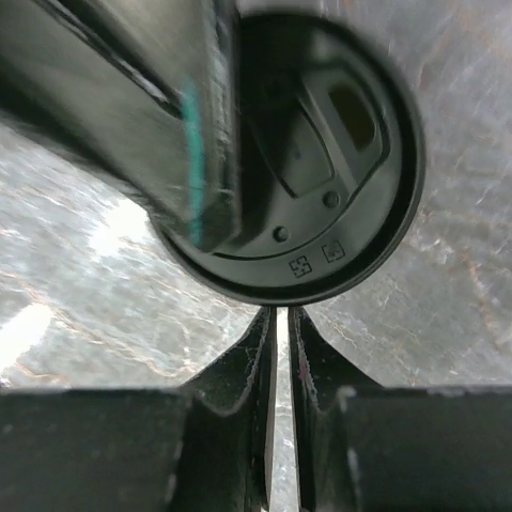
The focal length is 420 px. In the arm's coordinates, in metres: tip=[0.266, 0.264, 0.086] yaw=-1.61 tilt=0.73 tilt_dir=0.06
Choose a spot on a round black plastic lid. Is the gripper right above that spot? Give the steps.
Round black plastic lid: pixel (334, 151)
Going straight down, the gripper lands at: (282, 314)
Gap right in the picture ~ 0.017 m
Gap up in the picture ~ 0.054 m
Picture right, in the arm's axes = (cos(yaw), sin(yaw)) = (cos(-1.61), sin(-1.61)) = (-0.039, -0.999)
Picture up, in the arm's axes = (-sin(yaw), cos(yaw)) = (0.999, -0.039)
Move = gap right * picture right + gap up * picture up = 0.017 * (-0.039, -0.999) + 0.054 * (0.999, -0.039) = (0.053, -0.019) m
Target = tip + move = (0.266, 0.264) + (0.053, -0.019) = (0.319, 0.245) m
Length of the move = sqrt(0.053**2 + (-0.019)**2) = 0.056 m
Lined up (within 0.02 m)? 0.056 >= 0.02, so no
